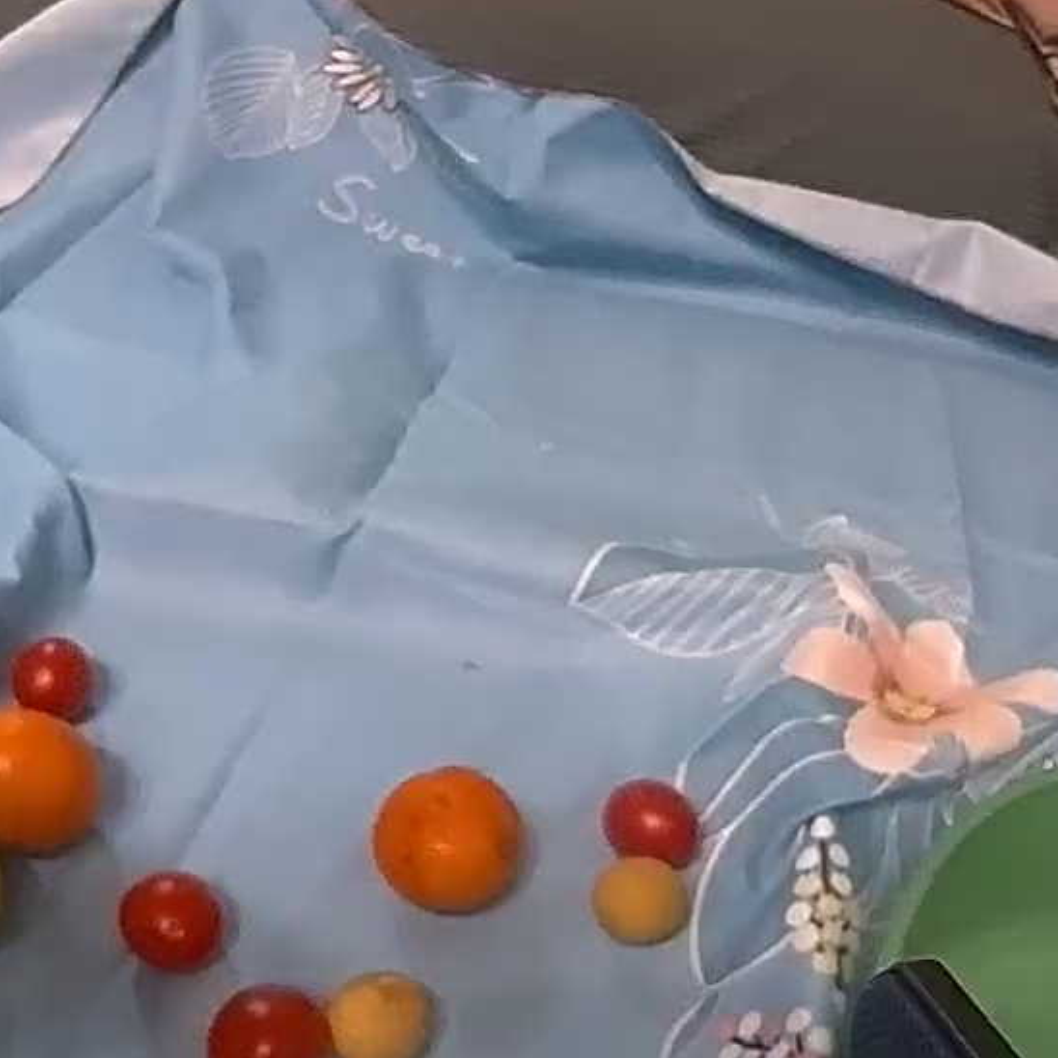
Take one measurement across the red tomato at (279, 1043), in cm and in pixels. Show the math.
True size ≈ 3.1 cm
Edge pixels: (207, 1043), (331, 1043)
Apparent size = 331 - 207 = 124 px
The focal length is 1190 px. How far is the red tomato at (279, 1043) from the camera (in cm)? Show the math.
Depth = focal length × true size / apparent size = 1190 × 3.1 / 124 = 29.8 cm
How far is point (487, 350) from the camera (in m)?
0.548
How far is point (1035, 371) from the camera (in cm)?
55.3
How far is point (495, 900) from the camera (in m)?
0.339
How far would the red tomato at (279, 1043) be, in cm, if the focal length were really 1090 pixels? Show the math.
Depth = focal length × true size / apparent size = 1090 × 3.1 / 124 = 27.2 cm
